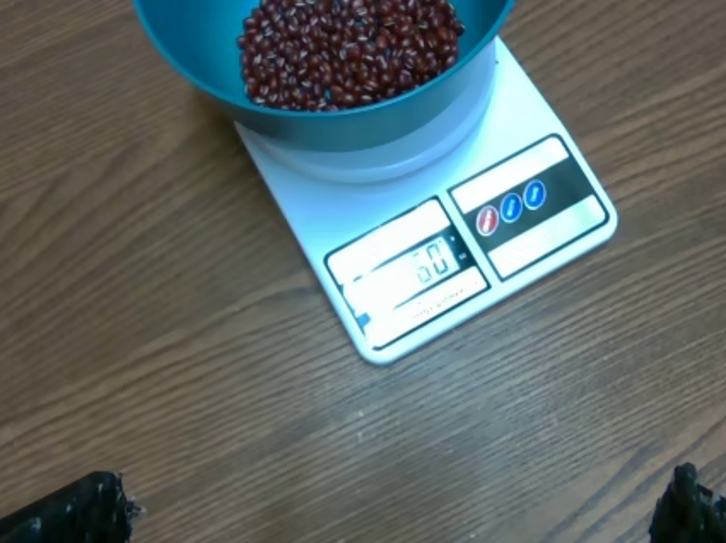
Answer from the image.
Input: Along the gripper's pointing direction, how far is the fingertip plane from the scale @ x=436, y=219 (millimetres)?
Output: The forward offset of the scale @ x=436, y=219 from the gripper's fingertips along the gripper's pointing direction is 205mm.
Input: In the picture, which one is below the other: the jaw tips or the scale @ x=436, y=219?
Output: The jaw tips appear below the scale @ x=436, y=219 in the picture.
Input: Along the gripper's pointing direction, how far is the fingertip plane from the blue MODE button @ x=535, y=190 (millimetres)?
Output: The forward offset of the blue MODE button @ x=535, y=190 from the gripper's fingertips along the gripper's pointing direction is 215mm.
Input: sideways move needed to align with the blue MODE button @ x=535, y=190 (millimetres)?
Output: The left/right displacement of the blue MODE button @ x=535, y=190 relative to the tool tip is 71mm right.
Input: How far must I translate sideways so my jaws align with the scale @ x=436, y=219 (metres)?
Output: To line the gripper up with the scale @ x=436, y=219, it needs to move 0.020m right.
